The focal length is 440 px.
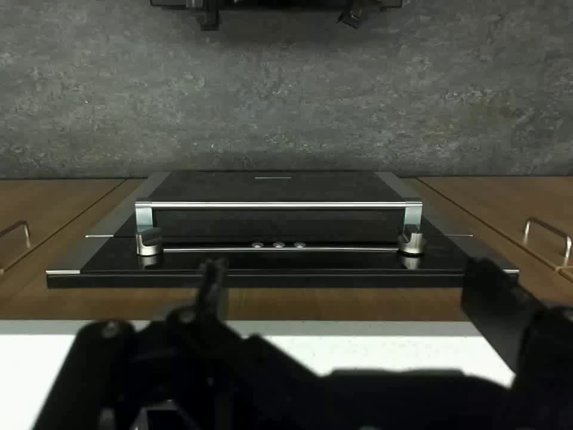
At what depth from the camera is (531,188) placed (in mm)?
1058

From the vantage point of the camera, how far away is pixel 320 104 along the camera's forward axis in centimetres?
118.4

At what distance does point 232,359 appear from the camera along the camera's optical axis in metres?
0.091

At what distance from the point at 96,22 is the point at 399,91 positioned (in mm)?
809

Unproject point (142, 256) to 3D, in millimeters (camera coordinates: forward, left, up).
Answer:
(585, 196, -56)

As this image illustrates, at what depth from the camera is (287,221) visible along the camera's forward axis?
2.260ft

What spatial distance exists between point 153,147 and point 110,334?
46.42 inches

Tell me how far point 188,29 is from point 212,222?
26.29 inches

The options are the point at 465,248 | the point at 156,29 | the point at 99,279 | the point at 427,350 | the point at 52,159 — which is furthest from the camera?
the point at 52,159

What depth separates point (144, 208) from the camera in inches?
26.10

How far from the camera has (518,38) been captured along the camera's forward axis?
1.154m

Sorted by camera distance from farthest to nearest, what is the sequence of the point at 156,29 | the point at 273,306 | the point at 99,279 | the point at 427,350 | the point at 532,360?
1. the point at 156,29
2. the point at 99,279
3. the point at 273,306
4. the point at 427,350
5. the point at 532,360

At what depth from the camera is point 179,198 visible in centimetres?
68.9

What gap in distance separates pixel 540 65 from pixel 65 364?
1357mm

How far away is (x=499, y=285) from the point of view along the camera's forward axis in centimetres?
14.0

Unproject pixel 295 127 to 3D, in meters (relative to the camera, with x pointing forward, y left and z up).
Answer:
(1.201, -0.024, 0.239)

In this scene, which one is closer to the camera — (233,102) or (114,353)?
(114,353)

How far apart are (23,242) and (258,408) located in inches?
28.76

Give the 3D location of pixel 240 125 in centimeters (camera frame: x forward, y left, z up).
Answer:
(119.6, 12.8, 24.5)

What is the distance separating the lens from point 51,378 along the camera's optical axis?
1.361ft

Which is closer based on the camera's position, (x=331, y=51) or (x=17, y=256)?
(x=17, y=256)

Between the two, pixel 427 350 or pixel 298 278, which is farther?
pixel 298 278

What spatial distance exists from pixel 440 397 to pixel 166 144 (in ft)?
3.938
